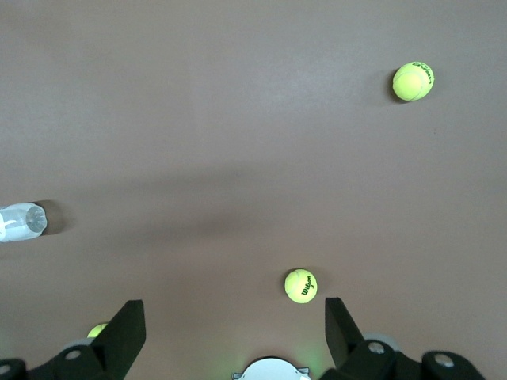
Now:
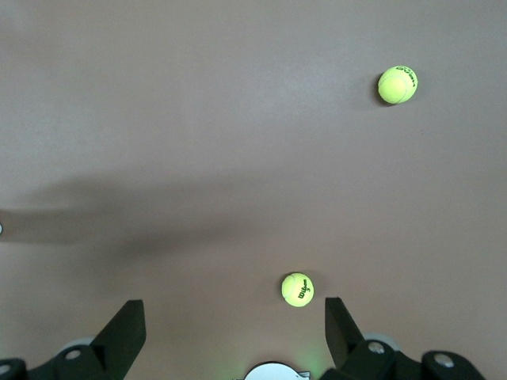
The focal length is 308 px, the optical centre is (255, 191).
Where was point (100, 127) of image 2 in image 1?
[106, 113]
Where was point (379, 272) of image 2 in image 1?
[383, 271]
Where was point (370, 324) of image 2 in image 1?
[371, 323]
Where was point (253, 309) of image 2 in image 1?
[254, 304]
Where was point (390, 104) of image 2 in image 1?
[404, 101]
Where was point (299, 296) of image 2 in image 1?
[303, 292]
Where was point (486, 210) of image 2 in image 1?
[495, 213]
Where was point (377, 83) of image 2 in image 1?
[392, 79]
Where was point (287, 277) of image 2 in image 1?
[291, 273]
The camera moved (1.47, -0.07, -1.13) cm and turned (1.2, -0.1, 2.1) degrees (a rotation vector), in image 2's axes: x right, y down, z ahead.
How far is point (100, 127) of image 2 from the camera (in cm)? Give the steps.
Match in image 1: (106, 113)
Lens distortion: small
Without the rotation = (106, 113) rotated by (-1.2, 0.1, -2.1) degrees = (105, 125)
Disparity in x = 105 - 100 = 5 px, too small to triangulate
Depth by eye ≈ 62.2 cm
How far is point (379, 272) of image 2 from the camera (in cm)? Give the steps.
Match in image 1: (383, 271)
Lens distortion: small
Without the rotation = (383, 271) rotated by (-1.2, 0.1, -2.1) degrees = (387, 273)
Disparity in x = 387 - 379 = 8 px, too small to triangulate
Depth by eye ≈ 68.6 cm
